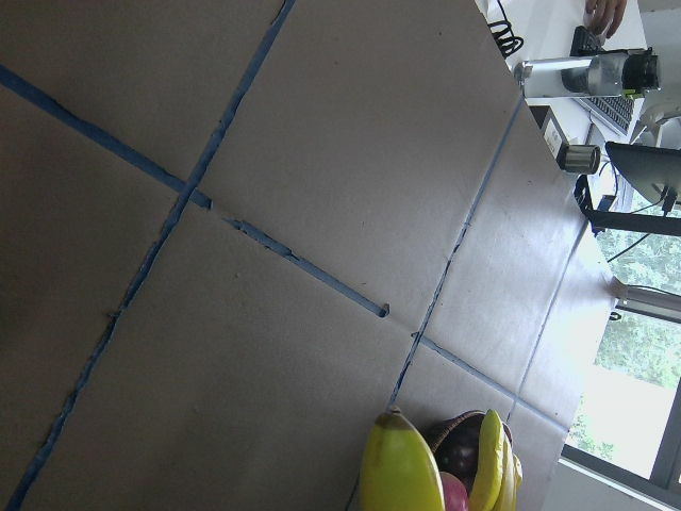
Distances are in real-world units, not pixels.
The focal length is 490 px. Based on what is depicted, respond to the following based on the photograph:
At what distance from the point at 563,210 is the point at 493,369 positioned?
0.338 m

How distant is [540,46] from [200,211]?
2.617 feet

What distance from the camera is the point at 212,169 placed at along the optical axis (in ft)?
1.334

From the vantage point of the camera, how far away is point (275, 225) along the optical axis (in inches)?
18.20

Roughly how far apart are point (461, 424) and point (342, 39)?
561 mm

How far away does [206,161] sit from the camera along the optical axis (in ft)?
1.319

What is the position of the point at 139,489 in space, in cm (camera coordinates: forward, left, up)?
(41.4, 16.8, -19.3)

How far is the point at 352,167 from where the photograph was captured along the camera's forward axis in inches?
20.49

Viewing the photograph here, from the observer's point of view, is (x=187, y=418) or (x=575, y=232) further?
(x=575, y=232)

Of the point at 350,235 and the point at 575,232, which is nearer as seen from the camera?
the point at 350,235

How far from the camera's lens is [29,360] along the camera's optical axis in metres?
0.336

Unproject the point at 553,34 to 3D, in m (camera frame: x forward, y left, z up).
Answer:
(0.954, -0.411, 0.432)

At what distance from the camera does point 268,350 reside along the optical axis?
486 millimetres

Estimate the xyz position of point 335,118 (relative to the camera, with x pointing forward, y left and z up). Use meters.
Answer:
(0.491, 0.005, 0.138)

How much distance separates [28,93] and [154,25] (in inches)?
3.95

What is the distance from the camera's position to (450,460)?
0.711 metres

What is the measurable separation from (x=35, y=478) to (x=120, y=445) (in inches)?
2.39

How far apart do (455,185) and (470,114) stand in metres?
0.096

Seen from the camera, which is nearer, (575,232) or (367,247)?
(367,247)

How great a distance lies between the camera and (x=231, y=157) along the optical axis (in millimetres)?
417

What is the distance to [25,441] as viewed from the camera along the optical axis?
343 mm

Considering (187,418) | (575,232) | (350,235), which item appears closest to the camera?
(187,418)

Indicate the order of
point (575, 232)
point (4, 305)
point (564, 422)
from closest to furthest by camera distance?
point (4, 305), point (575, 232), point (564, 422)
